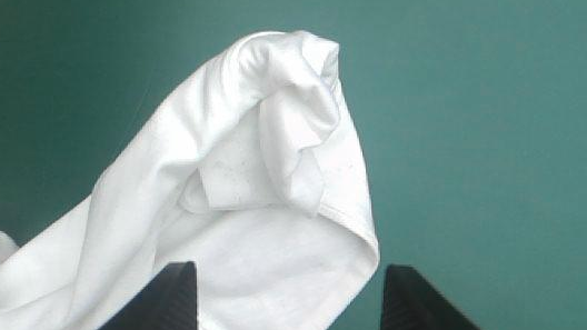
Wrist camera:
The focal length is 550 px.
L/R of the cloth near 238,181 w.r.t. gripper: left
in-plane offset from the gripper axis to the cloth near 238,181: 0.021 meters to the left, then 0.021 meters down
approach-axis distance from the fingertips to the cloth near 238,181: 0.118 meters
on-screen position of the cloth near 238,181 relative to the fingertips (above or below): above
